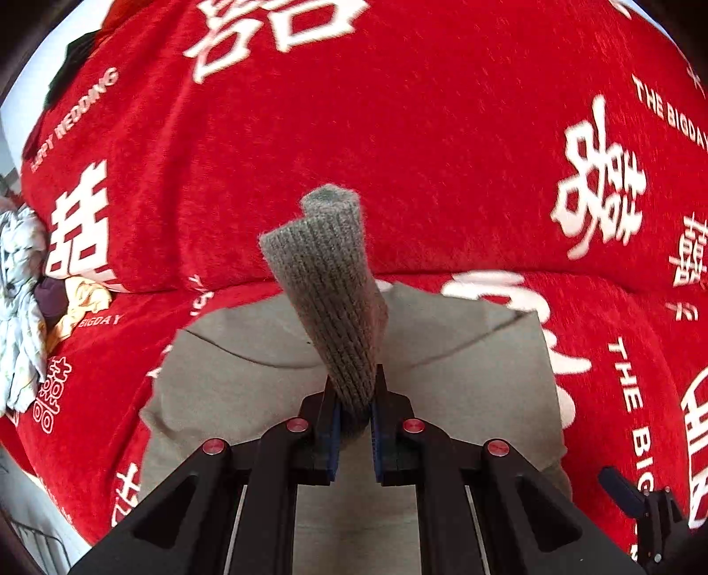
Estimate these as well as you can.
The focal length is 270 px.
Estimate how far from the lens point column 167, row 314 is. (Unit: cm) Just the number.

39.3

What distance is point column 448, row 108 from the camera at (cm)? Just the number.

19.7

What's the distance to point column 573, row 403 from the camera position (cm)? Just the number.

19.3

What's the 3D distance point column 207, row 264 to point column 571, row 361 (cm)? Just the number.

48.0

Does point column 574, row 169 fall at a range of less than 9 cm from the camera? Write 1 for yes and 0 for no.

0

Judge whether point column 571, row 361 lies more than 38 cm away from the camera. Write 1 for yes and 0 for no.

0

